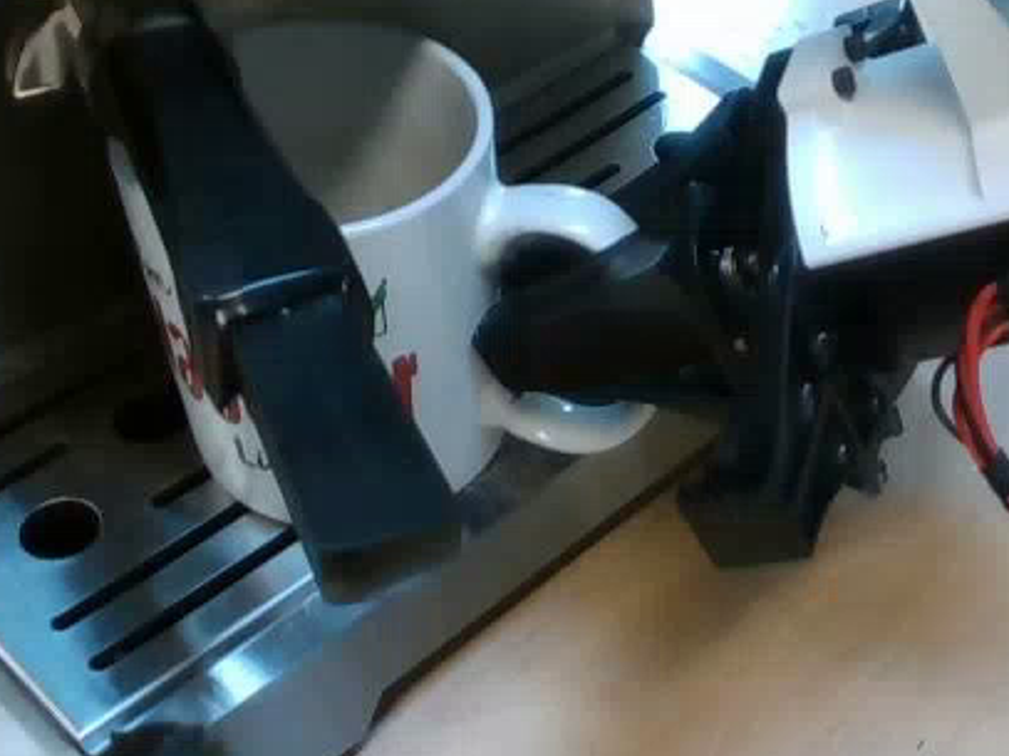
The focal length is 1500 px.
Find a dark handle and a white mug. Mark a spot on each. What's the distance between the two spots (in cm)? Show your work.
Dark handle: at (278, 313), depth ~ 22.5 cm
White mug: at (373, 110), depth ~ 36.4 cm
Gap in the image plane ~ 6.6 cm
Depth gap = 36.4 - 22.5 = 13.9 cm
Straight-line distance = sqrt(gap in the image plane**2 + depth gap**2) = sqrt(6.6**2 + 13.9**2) = 15.4 cm
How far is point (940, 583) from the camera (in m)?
0.44
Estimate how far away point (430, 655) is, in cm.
38.7
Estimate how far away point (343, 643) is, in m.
0.36
